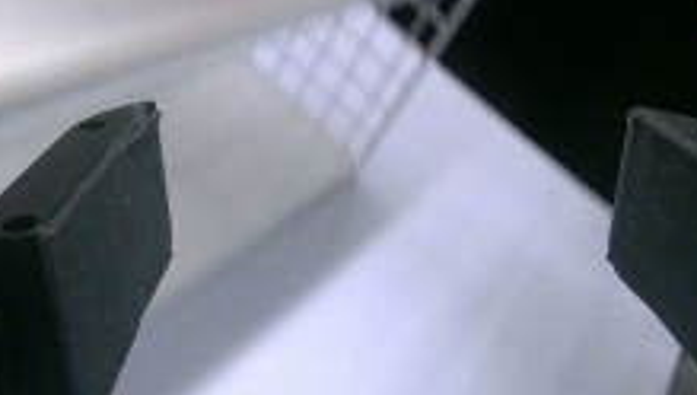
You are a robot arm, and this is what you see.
lens-to-spot at column 167, row 46 distance - 7.9 inches
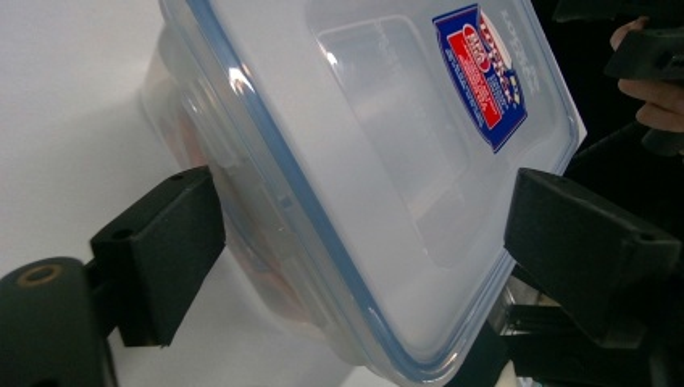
lens-to-spot at column 5, row 233 distance - 3.7 inches
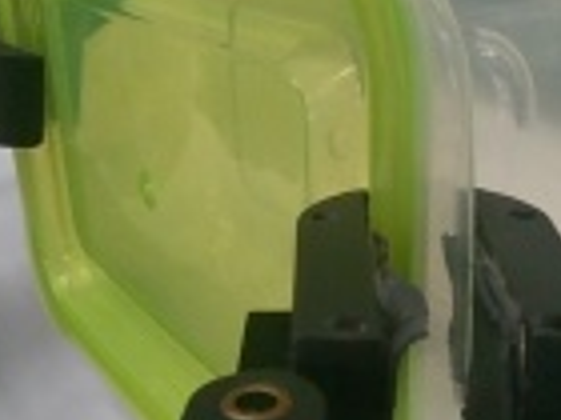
lens-to-spot at column 10, row 202 distance - 18.2 inches
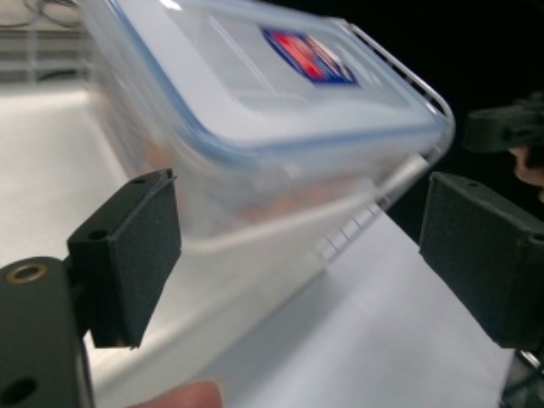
lens-to-spot at column 492, row 289 distance - 3.3 inches
